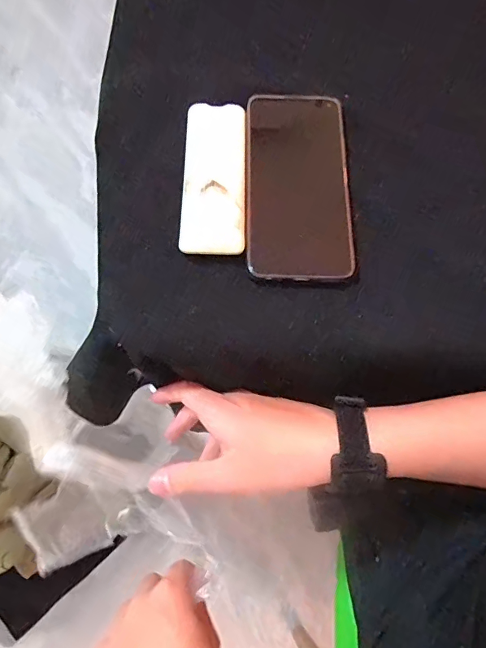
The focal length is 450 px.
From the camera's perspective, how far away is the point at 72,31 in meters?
1.387

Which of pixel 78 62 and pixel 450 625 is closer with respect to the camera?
pixel 450 625

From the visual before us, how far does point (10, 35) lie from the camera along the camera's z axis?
1361mm

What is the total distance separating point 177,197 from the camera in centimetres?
34.1

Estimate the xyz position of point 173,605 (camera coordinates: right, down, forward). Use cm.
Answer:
(-4.9, 20.0, 32.0)

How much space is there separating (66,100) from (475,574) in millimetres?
1427

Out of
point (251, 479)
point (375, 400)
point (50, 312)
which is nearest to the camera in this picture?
point (251, 479)

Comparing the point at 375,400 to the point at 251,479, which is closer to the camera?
the point at 251,479

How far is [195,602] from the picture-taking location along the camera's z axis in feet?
1.124

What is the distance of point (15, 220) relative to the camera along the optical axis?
1186mm

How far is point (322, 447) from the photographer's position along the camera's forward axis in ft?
0.985

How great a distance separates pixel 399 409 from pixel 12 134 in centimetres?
135.2

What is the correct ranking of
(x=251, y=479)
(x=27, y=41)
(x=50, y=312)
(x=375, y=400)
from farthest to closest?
(x=27, y=41)
(x=50, y=312)
(x=375, y=400)
(x=251, y=479)

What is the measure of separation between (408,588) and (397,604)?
1.7cm

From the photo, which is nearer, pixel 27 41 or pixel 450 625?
pixel 450 625

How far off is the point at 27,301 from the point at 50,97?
113.0 centimetres

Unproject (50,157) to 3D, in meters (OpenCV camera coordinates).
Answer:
(-0.531, -0.458, 1.242)

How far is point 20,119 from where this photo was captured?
50.43 inches

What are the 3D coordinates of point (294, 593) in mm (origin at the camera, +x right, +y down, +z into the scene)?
(104, 547, 918)

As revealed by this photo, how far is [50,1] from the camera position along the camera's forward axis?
142.9 cm

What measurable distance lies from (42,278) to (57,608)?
2.556 ft

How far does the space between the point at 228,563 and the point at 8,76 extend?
1.435 m

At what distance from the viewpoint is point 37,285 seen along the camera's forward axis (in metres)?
1.106
